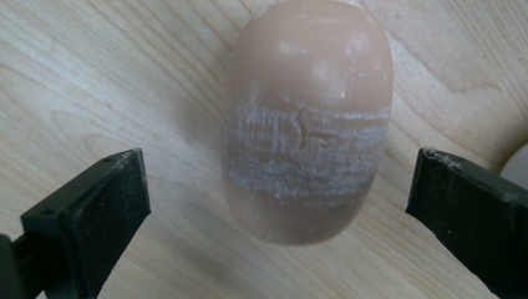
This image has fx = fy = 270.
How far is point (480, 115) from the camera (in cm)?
10.7
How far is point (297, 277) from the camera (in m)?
0.143
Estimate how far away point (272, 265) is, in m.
0.140
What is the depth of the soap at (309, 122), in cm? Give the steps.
Actual size ~ 4.9 cm
Endpoints: (227, 114), (387, 130)
Size in the image = sqrt((387 - 227)**2 + (130 - 114)**2) = 161 px
Distance = focal length * actual size / size in the image = 270 * 4.9 / 161 = 8.2 cm
